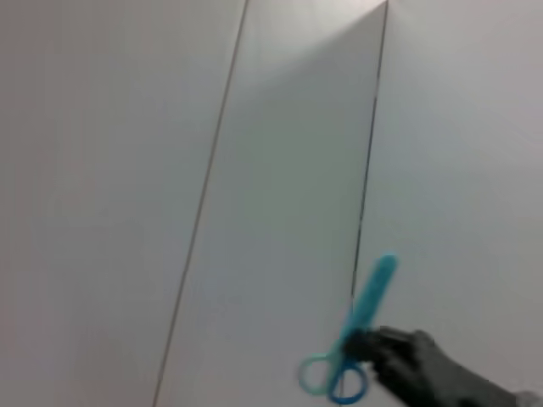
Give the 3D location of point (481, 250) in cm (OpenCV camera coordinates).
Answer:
(32.1, 6.7, 77.6)

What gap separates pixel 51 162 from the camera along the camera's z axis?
0.459 meters

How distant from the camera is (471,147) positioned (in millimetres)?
837

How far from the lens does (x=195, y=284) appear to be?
584 mm

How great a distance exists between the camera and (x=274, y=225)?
705 mm

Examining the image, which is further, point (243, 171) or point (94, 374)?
point (243, 171)

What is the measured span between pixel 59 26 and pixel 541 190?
66.0cm

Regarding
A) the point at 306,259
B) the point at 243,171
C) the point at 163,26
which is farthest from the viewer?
the point at 306,259

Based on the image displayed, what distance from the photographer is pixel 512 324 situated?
72.7cm

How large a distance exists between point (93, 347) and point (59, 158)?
17.6cm

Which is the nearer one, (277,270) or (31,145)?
(31,145)

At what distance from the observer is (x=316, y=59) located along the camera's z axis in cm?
81.8

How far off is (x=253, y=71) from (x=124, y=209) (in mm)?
281

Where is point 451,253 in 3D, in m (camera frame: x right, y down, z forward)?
(0.287, 0.073, 0.802)

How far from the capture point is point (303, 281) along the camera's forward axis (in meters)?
0.754

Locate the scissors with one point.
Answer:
(361, 325)

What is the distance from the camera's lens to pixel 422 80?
939 millimetres

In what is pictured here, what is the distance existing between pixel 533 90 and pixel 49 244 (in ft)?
2.388
